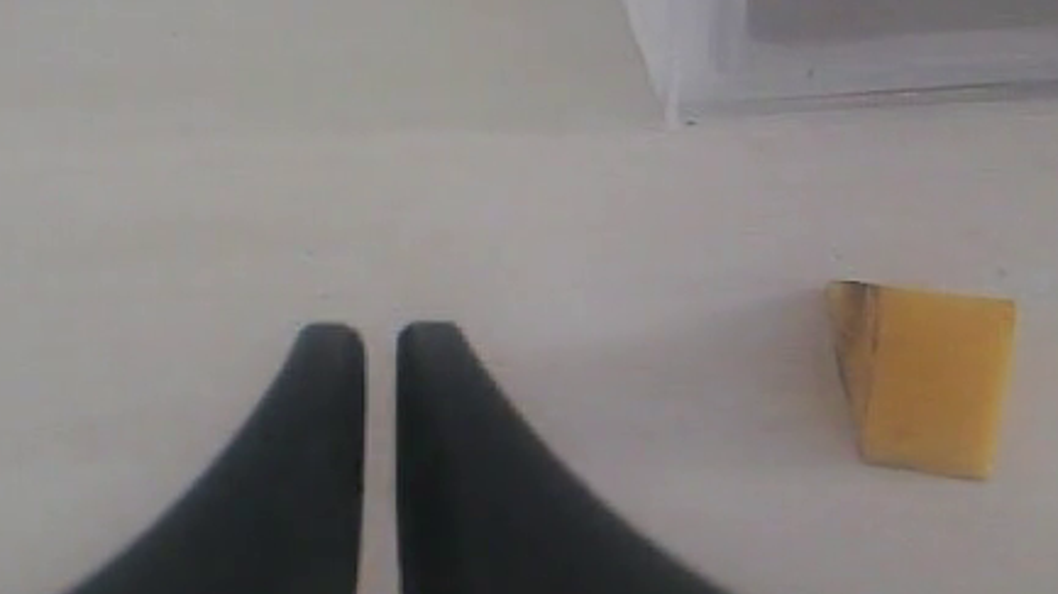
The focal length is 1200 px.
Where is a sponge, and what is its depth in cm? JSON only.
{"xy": [919, 355], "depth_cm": 32.0}
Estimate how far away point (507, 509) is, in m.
0.081
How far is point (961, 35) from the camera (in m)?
0.462
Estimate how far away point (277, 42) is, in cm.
54.8
